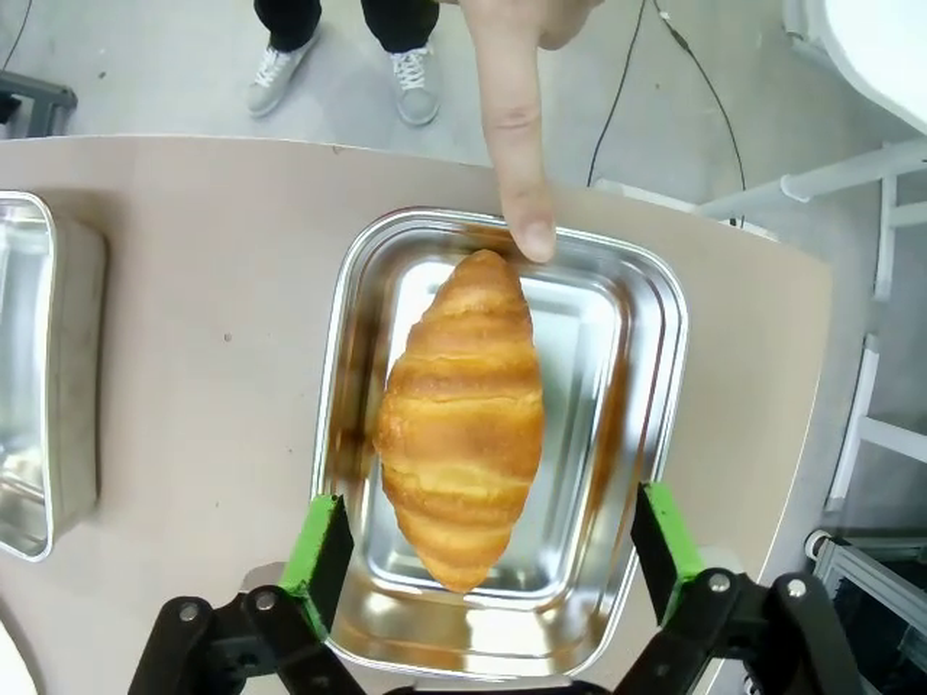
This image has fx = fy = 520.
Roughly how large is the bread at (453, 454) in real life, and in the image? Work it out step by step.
Physical size ≈ 12.4 cm
Edges: (423, 560), (508, 267)
Apparent size = √((508 − 423)² + (560 − 267)²) = 305 px
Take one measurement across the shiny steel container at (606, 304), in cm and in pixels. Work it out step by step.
Physical size ≈ 12.5 cm
Edges: (319, 426), (659, 473)
Apparent size = √((659 − 319)² + (473 − 426)²) = 343 px
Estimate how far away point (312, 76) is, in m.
1.014
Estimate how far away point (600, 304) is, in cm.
22.8
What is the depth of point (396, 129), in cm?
103.1
